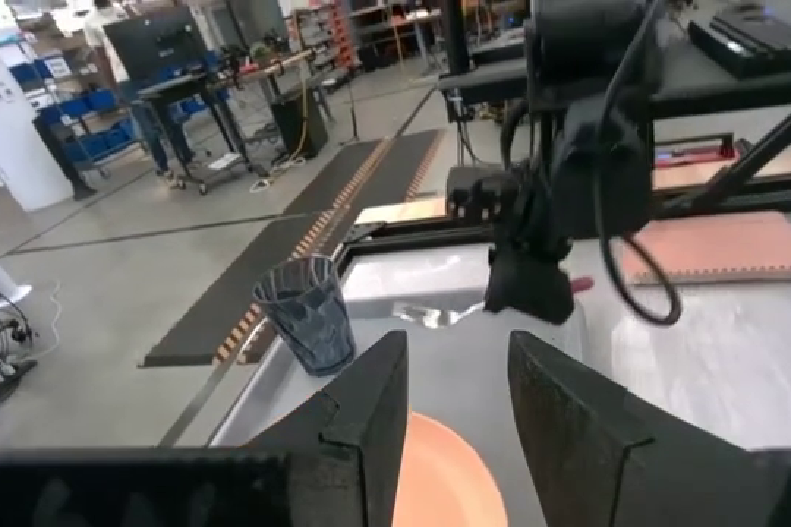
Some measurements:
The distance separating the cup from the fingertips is 38.9 centimetres.
